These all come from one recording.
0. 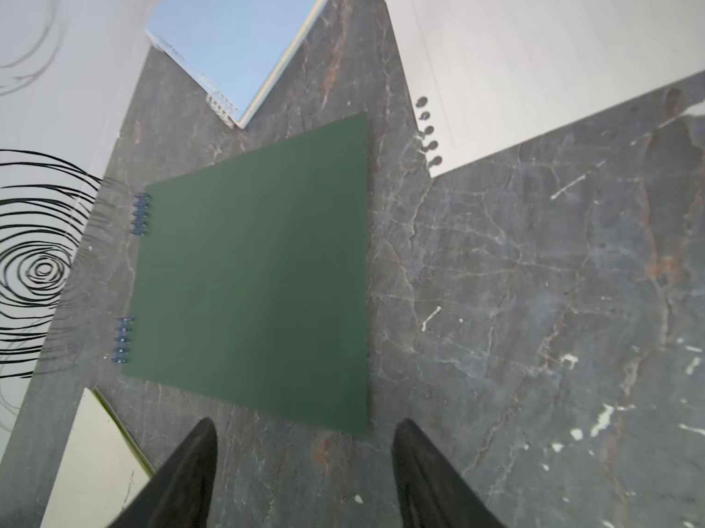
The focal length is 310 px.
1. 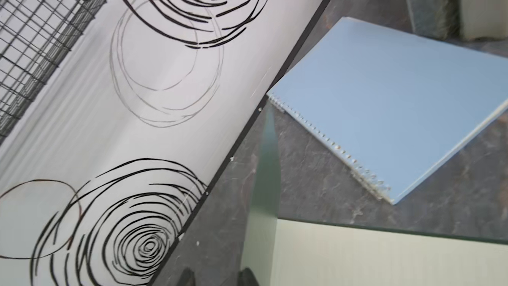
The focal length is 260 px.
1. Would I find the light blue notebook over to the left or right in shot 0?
Left.
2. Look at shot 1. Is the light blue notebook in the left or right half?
Right.
